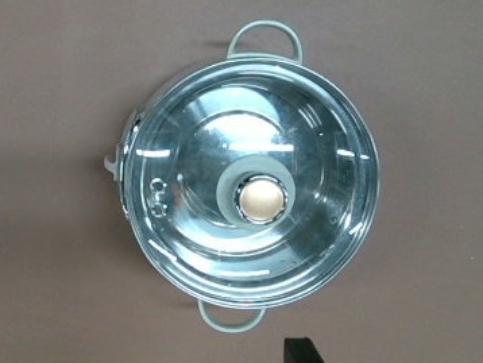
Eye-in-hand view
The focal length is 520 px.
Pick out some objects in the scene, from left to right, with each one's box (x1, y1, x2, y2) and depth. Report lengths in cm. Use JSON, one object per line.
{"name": "pot with glass lid", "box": [105, 20, 379, 332], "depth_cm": 44.4}
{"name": "white round object", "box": [237, 177, 286, 224], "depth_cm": 44.3}

